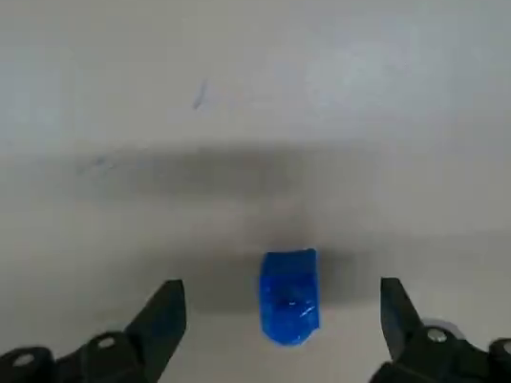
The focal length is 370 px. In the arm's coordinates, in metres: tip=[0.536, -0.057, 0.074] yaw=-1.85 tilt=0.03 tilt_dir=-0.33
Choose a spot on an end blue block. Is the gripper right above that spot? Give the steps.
End blue block: pixel (288, 275)
Where the gripper would land: (292, 236)
Gap right in the picture: about 0.000 m
Gap up in the picture: about -0.010 m
Picture right, in the arm's axes = (cos(yaw), sin(yaw)) = (cos(-1.85), sin(-1.85)) = (-0.276, -0.961)
Picture up, in the arm's axes = (-sin(yaw), cos(yaw)) = (0.961, -0.276)
Move = gap right * picture right + gap up * picture up = 0.000 * (-0.276, -0.961) + (-0.010) * (0.961, -0.276) = (-0.010, 0.003) m
Target = tip + move = (0.536, -0.057) + (-0.010, 0.003) = (0.526, -0.054) m
Distance to move = sqrt((-0.010)^2 + 0.003^2) = 0.010 m
Lined up (within 0.02 m)? 0.010 < 0.02, so yes
